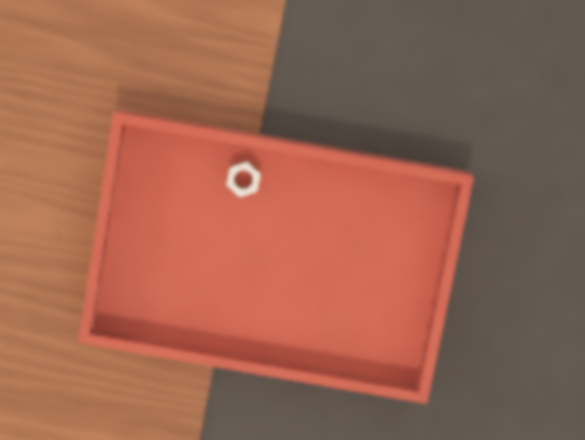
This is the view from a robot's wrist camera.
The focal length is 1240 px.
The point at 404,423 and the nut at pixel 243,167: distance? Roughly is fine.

About 10 cm.

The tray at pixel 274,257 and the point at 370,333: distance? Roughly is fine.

About 4 cm.

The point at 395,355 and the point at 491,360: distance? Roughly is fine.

About 3 cm.

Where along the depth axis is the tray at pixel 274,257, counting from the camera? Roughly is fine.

About 41 cm.

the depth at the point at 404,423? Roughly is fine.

About 42 cm.

